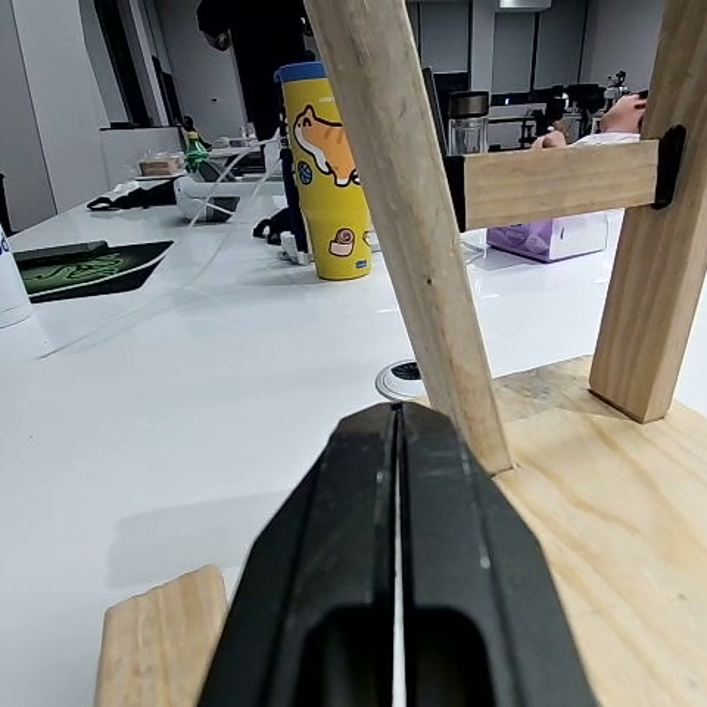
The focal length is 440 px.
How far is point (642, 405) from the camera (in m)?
0.212
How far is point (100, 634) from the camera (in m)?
0.162
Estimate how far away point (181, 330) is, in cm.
41.8
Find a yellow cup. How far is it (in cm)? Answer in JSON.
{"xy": [333, 206], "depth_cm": 49.1}
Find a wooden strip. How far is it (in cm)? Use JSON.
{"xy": [367, 44], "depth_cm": 12.0}
